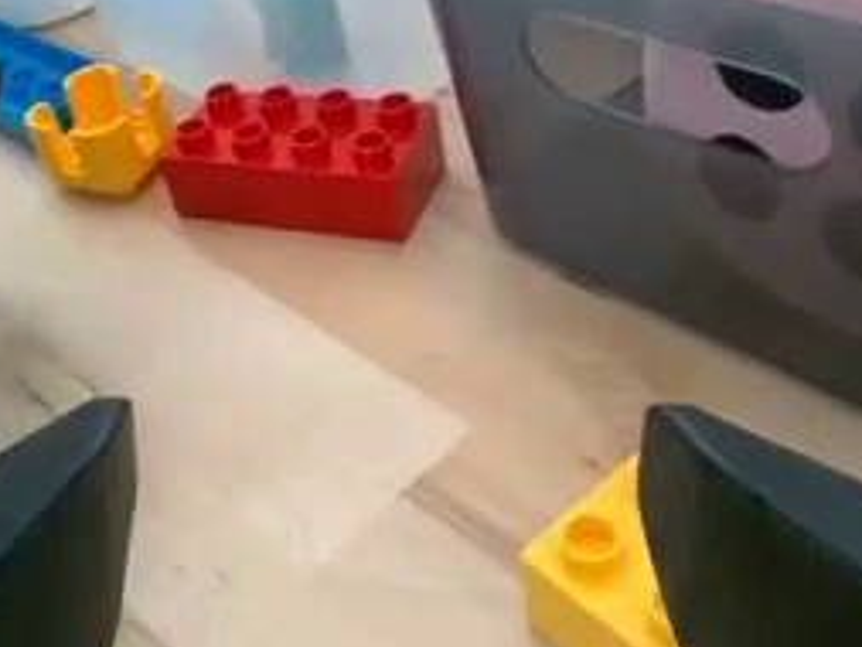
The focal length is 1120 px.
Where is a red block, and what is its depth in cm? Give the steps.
Position in the image: (291, 161)
Opposite edges: (169, 143), (440, 171)
Size in the image = √((440 - 169)² + (171 - 143)²) = 272 px
Real size ≈ 6.8 cm
Distance from the camera = focal length × real size / size in the image = 1120 × 6.8 / 272 = 28.0 cm
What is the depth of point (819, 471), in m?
0.089
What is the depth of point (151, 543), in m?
0.210
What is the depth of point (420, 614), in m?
0.187
